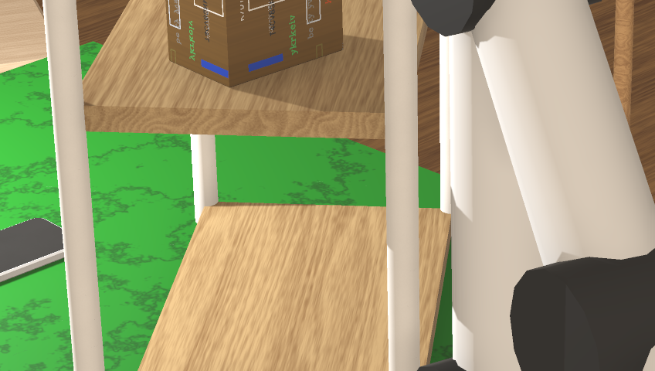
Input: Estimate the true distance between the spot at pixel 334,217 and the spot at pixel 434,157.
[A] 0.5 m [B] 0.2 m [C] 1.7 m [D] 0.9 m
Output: [C]
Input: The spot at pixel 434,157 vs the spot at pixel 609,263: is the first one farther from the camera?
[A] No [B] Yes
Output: [B]
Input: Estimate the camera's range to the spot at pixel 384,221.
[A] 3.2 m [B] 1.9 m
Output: [B]
